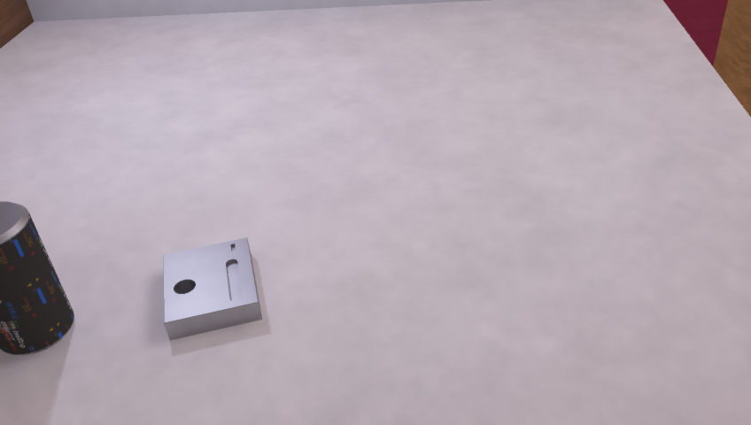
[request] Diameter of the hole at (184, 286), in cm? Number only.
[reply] 2.0
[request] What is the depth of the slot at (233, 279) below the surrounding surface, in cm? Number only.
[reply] 0.4
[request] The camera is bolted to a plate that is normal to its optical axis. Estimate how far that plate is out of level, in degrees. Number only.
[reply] 54
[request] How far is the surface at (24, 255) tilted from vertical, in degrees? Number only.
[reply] 0
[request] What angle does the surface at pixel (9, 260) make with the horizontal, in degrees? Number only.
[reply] 90
